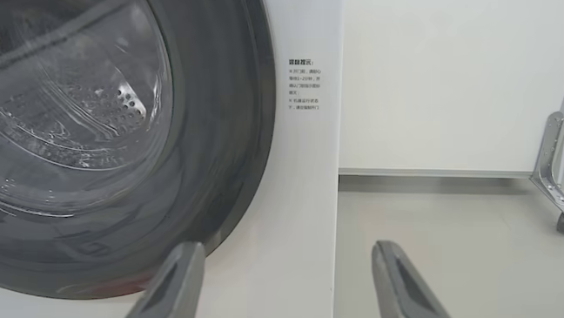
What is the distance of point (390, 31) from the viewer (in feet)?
3.226

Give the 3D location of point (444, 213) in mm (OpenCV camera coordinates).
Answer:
(403, 134, 1041)

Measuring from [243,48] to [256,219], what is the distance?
17.8 centimetres

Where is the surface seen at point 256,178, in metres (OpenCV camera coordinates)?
(-0.025, 0.019, 0.429)

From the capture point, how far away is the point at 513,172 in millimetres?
1075

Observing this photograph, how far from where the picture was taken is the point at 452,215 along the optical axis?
40.59 inches

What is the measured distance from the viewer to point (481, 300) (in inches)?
29.11

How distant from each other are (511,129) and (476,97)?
0.125 m

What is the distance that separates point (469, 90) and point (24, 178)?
90.7 cm

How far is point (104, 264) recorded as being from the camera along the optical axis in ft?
1.515

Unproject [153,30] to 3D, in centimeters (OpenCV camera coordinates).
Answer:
(-11.4, -11.2, 41.8)

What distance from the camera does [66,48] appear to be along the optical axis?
46.3 centimetres

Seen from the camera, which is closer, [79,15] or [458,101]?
[79,15]

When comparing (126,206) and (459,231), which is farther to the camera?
(459,231)

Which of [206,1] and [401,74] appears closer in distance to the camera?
[206,1]

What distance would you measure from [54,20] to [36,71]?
0.058 meters

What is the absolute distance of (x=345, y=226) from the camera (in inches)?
39.86

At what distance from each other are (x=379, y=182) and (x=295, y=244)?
31.33 inches

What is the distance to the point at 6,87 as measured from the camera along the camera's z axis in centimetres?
48.0

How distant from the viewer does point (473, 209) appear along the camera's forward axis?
105.9 centimetres

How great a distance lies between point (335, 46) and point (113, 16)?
8.20 inches

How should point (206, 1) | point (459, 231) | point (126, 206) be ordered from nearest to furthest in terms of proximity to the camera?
point (206, 1) < point (126, 206) < point (459, 231)

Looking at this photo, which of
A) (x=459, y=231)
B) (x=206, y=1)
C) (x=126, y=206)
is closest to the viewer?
(x=206, y=1)
